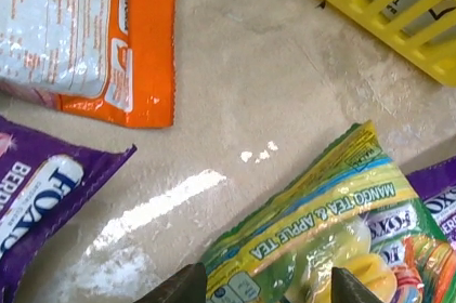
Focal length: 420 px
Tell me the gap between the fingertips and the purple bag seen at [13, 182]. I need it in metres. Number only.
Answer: 0.087
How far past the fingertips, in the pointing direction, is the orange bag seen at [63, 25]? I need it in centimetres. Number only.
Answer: 7.8
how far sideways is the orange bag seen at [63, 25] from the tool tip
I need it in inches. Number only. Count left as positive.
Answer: 3.1
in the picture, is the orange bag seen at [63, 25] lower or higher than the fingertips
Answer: higher
